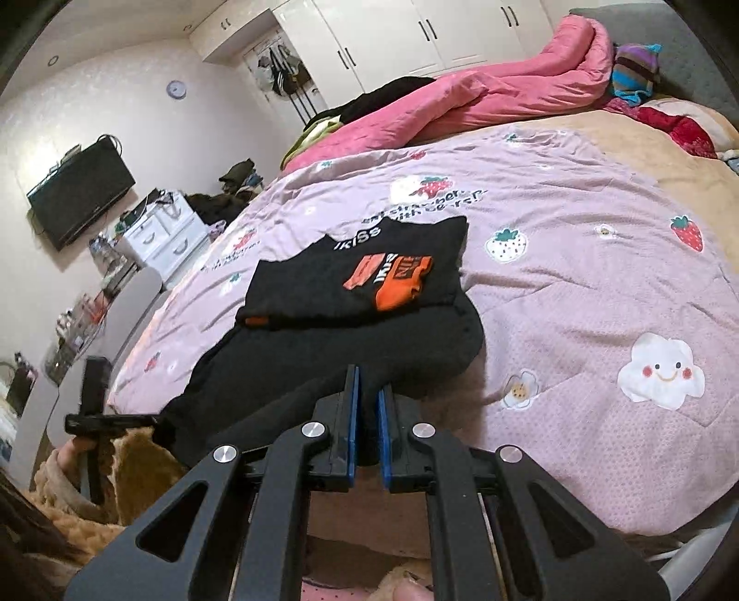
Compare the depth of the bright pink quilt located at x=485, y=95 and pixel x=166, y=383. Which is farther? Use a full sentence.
Of the bright pink quilt located at x=485, y=95 and pixel x=166, y=383, the more remote from the camera is the bright pink quilt located at x=485, y=95.
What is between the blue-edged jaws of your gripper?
Black fabric
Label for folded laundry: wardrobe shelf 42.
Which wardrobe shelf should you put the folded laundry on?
The folded laundry should go on wardrobe shelf 42.
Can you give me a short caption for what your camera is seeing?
A gripper works with a black top on a bed covered in a strawberry-and-cloud bedspread.
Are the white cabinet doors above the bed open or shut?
Shut
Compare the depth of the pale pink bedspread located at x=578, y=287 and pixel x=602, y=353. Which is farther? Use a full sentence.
From the camera's viewpoint, the farther of the pale pink bedspread located at x=578, y=287 and pixel x=602, y=353 is the pale pink bedspread located at x=578, y=287.
